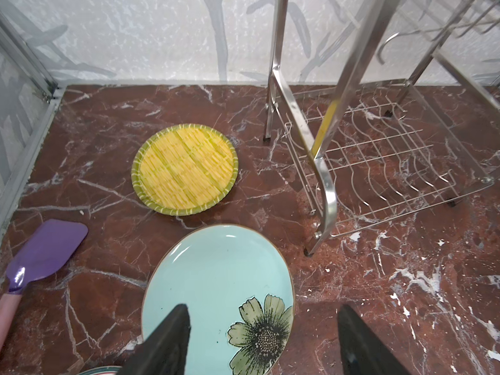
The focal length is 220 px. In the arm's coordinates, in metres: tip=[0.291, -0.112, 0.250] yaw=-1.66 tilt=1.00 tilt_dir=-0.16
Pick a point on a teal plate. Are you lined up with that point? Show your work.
Teal plate: pixel (223, 272)
Where the gripper would land if lowered vertically: (245, 328)
Error right in the picture: about -0.036 m
Error up in the picture: about 0.069 m
Picture right, in the arm's axes = (cos(yaw), sin(yaw)) = (cos(-1.66), sin(-1.66)) = (-0.089, -0.996)
Picture up, in the arm's axes = (-sin(yaw), cos(yaw)) = (0.996, -0.089)
Move = error right * picture right + error up * picture up = -0.036 * (-0.089, -0.996) + 0.069 * (0.996, -0.089) = (0.072, 0.030) m
Target = tip + move = (0.291, -0.112) + (0.072, 0.030) = (0.363, -0.082) m
Length of the move = sqrt(0.072^2 + 0.030^2) = 0.078 m
Lined up (within 0.02 m)? 0.078 >= 0.02, so no
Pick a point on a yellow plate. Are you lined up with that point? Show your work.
Yellow plate: pixel (186, 165)
Where the gripper would land if lowered vertically: (245, 328)
Error right in the picture: about -0.118 m
Error up in the picture: about 0.245 m
Picture right, in the arm's axes = (cos(yaw), sin(yaw)) = (cos(-1.66), sin(-1.66)) = (-0.089, -0.996)
Picture up, in the arm's axes = (-sin(yaw), cos(yaw)) = (0.996, -0.089)
Move = error right * picture right + error up * picture up = -0.118 * (-0.089, -0.996) + 0.245 * (0.996, -0.089) = (0.255, 0.096) m
Target = tip + move = (0.291, -0.112) + (0.255, 0.096) = (0.546, -0.016) m
Length of the move = sqrt(0.255^2 + 0.096^2) = 0.272 m
Lined up (within 0.02 m)? 0.272 >= 0.02, so no
